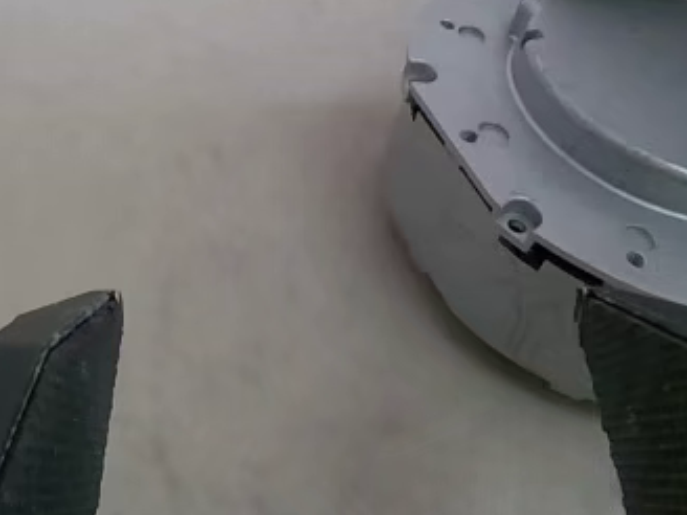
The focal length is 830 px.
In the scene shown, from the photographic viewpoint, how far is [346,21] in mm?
221

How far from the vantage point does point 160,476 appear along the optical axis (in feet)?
0.427

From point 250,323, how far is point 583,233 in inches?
2.35

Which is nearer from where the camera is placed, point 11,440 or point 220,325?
point 11,440

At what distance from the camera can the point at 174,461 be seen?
0.132 meters

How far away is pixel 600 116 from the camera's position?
0.453 ft

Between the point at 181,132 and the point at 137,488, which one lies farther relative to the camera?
the point at 181,132

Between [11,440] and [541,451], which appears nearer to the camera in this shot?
[11,440]

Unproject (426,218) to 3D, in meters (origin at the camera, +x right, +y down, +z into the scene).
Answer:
(0.015, -0.007, 0.154)

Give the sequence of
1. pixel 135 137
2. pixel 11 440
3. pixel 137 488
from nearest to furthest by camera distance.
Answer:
pixel 11 440
pixel 137 488
pixel 135 137

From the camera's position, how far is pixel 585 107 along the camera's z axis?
5.45 inches

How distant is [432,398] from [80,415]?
0.080 meters

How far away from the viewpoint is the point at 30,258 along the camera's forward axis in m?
0.152

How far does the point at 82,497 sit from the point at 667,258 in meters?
0.091

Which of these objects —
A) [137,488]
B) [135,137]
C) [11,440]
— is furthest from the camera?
[135,137]

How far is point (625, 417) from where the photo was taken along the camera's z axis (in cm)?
9.2

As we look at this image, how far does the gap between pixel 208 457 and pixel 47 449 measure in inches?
2.60

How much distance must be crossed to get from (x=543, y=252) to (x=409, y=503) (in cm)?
4.5

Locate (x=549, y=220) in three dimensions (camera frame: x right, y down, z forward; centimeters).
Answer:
(3.1, -0.6, 13.0)

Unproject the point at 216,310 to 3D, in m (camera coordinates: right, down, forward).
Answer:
(-0.023, 0.010, 0.153)

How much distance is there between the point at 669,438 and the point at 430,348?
0.248ft

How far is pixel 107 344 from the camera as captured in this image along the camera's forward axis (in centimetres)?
9.6

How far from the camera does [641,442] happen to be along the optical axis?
0.089 metres
